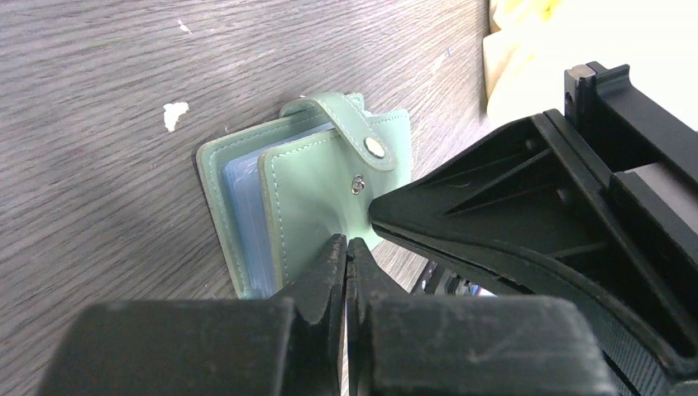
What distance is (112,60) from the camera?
3.76 inches

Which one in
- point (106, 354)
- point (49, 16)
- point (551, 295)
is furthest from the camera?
point (551, 295)

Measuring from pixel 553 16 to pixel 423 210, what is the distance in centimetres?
36.8

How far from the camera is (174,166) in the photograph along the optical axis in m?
0.113

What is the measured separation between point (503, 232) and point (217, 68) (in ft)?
0.376

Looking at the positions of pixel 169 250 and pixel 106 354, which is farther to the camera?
pixel 169 250

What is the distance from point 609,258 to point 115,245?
13.9cm

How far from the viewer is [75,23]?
0.088 meters

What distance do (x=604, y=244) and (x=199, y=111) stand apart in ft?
0.426

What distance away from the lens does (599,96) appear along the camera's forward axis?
0.117 metres

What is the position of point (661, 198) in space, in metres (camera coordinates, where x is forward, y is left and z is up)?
(0.086, -0.076, 0.000)

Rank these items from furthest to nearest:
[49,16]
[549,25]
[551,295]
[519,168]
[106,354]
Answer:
1. [549,25]
2. [519,168]
3. [551,295]
4. [49,16]
5. [106,354]

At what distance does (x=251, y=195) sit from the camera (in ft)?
0.390

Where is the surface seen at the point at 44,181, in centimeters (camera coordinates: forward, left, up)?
(8.6, 7.4, 0.4)

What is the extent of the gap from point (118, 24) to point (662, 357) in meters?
0.152

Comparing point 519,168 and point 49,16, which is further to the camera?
point 519,168

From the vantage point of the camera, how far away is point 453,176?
15.6 cm

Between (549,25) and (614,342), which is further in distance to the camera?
(549,25)

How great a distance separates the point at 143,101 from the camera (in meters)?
0.103

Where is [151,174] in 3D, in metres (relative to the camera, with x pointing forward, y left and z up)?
(0.107, 0.059, 0.007)

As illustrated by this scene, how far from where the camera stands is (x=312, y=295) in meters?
0.083

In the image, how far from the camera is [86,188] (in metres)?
0.093

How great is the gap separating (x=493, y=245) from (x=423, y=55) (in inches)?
7.53
